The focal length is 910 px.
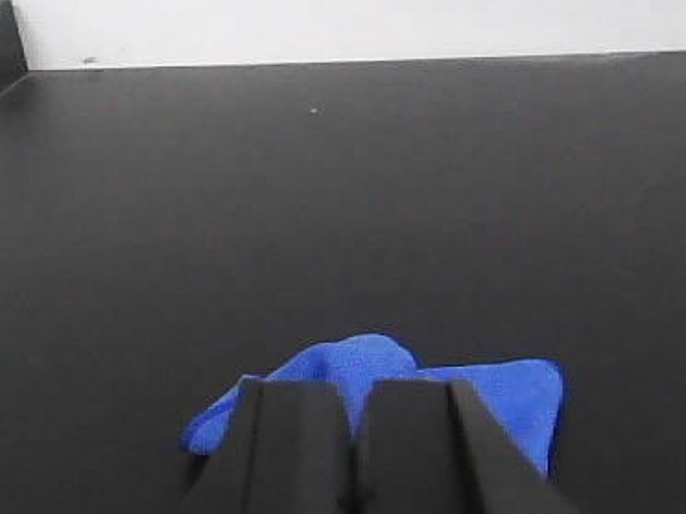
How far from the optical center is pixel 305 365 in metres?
0.370

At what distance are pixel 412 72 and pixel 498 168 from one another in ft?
0.687

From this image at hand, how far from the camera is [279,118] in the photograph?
0.695 m

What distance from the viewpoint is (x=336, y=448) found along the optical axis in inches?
4.00

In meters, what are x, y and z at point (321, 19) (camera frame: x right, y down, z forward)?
(-0.019, -0.212, 0.804)

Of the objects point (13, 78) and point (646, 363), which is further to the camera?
point (13, 78)

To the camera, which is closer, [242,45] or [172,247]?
[172,247]

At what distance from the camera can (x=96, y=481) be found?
1.179 ft

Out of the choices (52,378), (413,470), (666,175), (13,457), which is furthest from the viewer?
(666,175)

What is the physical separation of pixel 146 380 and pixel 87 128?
0.342 m

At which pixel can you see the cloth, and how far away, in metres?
[511,404], 0.371 metres

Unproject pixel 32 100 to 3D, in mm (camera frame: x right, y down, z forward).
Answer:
(-261, -132, 767)

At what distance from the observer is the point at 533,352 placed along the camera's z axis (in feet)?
1.351

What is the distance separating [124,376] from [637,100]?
45.2 centimetres

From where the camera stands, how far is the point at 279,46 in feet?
2.688

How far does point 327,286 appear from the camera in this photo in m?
0.475

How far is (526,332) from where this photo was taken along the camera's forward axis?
427 mm

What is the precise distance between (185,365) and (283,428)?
12.79 inches
